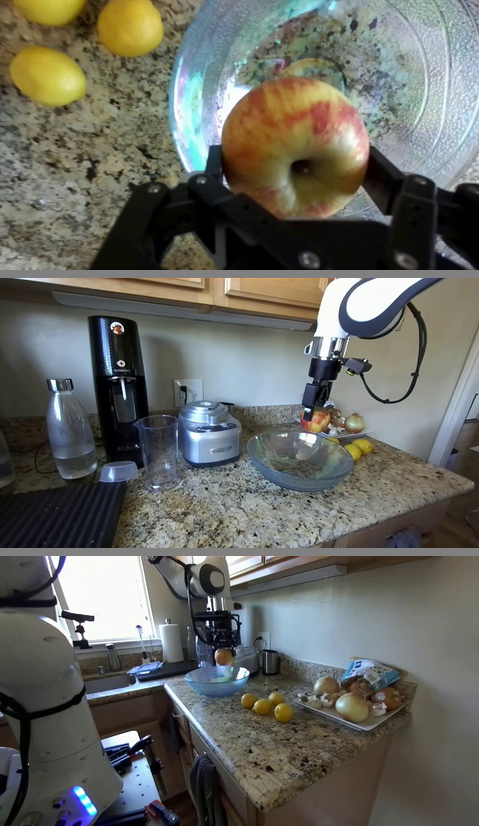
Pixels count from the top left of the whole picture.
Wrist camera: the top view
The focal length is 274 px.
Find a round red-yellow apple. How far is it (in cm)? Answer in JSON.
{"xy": [295, 148], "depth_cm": 13.2}
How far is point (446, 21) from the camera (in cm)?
24.5
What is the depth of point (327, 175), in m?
0.14
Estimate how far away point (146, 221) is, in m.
0.09
